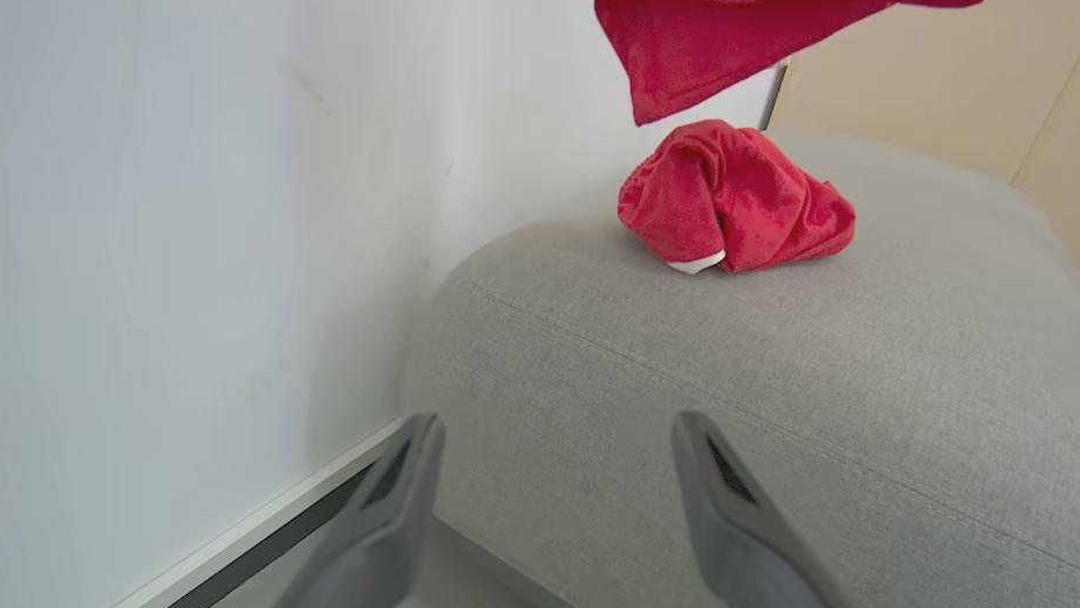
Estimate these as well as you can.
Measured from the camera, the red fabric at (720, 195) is 41 cm away.
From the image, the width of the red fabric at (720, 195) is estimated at 10 cm.
